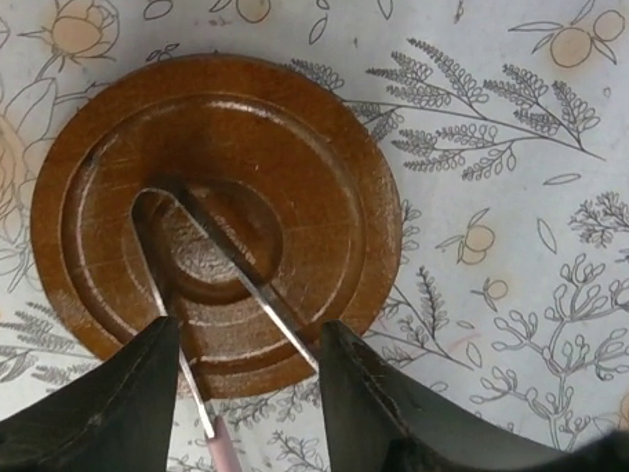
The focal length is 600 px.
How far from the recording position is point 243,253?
0.181 m

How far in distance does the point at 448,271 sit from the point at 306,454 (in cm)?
8.8

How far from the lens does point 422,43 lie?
0.170m

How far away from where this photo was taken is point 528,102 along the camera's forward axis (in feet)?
0.592

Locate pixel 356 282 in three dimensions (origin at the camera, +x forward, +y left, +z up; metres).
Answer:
(0.185, -0.012, -0.014)

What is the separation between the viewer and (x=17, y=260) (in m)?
0.180

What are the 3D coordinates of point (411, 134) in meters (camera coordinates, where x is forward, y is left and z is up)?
(0.180, -0.028, 0.029)

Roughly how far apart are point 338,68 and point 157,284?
0.083m

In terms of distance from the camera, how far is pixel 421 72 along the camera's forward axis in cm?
17.3

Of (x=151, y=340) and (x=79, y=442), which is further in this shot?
(x=151, y=340)

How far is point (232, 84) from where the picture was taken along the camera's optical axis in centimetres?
16.1

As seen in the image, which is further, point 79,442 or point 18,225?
point 18,225

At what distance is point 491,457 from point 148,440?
0.197 feet

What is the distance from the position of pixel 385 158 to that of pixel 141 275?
0.269 feet

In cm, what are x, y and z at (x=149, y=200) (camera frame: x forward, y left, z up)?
(17.1, 4.8, 1.0)

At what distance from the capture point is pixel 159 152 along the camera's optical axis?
6.51 inches

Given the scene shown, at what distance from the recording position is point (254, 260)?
0.182 m

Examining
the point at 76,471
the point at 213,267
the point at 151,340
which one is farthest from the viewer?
the point at 213,267

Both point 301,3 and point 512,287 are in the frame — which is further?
point 512,287

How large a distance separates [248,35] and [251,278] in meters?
0.070

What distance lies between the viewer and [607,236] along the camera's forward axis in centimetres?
20.0

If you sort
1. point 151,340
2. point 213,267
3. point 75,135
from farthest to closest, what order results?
point 213,267, point 75,135, point 151,340
